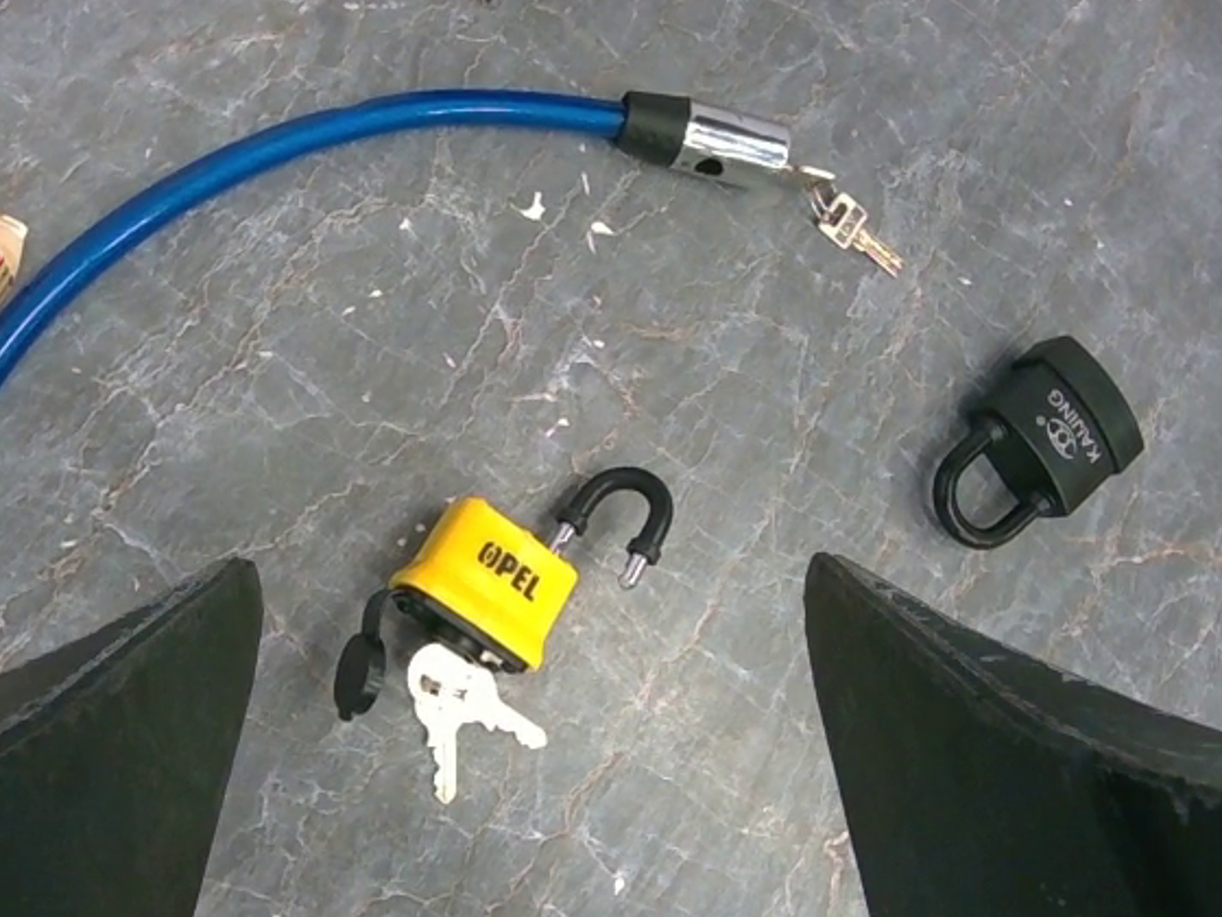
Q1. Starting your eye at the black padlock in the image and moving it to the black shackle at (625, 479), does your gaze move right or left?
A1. left

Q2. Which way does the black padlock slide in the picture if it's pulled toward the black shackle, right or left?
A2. left

